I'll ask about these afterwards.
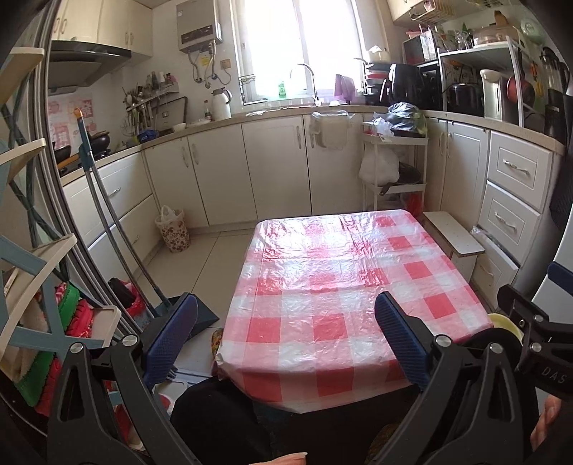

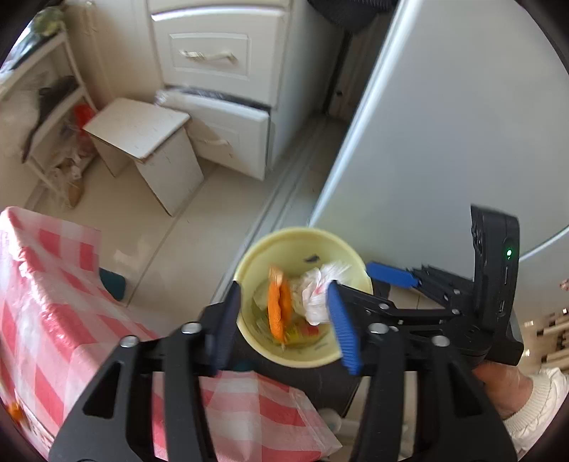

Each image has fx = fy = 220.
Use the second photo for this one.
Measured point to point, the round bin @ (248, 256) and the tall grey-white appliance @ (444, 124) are 31 centimetres apart.
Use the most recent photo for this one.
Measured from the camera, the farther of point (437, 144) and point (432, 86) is point (437, 144).
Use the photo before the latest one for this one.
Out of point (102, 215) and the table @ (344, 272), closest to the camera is the table @ (344, 272).
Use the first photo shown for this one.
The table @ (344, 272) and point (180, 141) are 131 centimetres apart.
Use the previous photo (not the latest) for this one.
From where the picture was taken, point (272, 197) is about 144 centimetres away.
